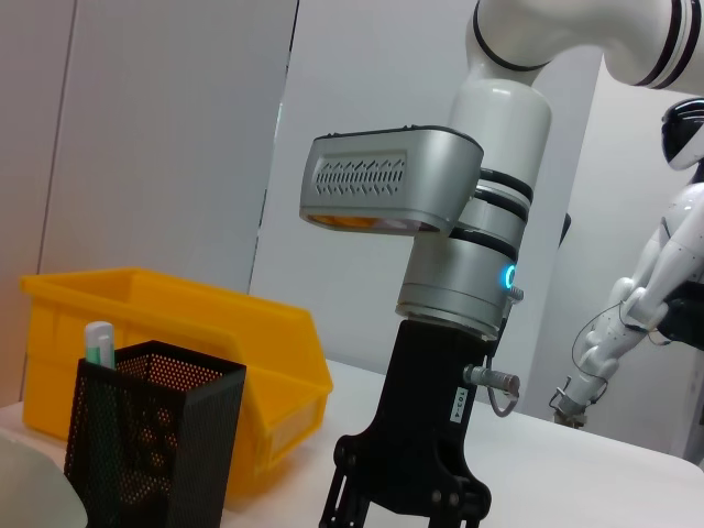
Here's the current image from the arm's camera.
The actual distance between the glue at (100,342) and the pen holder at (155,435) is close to 64 mm.
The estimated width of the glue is 16 mm.
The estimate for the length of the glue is 25 mm.
